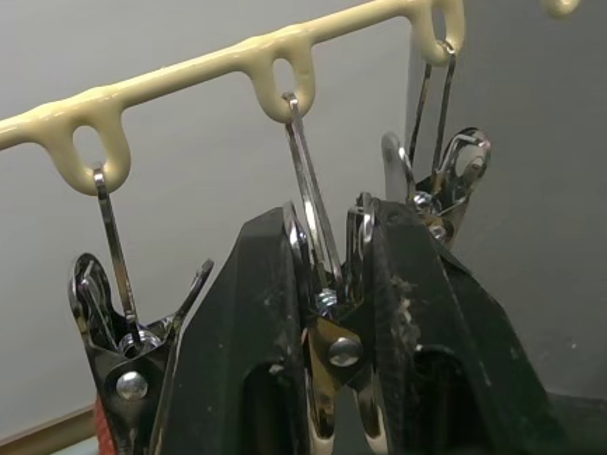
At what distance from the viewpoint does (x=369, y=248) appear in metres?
0.09

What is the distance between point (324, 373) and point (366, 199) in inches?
1.21

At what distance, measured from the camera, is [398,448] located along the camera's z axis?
2.76 inches

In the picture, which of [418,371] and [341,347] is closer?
[418,371]

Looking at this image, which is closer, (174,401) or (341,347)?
(174,401)

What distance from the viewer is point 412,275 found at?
76 millimetres

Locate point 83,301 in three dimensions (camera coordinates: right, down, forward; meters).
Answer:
(-0.048, 0.016, 0.119)

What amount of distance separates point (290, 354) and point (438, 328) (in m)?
0.02

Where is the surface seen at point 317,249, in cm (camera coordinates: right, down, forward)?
(0.3, 0.4, 10.7)

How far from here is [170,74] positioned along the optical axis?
0.11 metres

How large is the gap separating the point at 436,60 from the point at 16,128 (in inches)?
4.28

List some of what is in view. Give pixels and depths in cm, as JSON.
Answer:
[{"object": "metal clip", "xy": [321, 277], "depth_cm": 10.0}]

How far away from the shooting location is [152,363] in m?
0.10

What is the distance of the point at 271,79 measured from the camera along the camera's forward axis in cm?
11.2

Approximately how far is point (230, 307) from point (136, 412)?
0.04 metres

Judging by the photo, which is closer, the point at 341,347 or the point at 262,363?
the point at 262,363

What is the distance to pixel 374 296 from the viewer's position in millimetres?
82

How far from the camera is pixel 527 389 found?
6.3cm
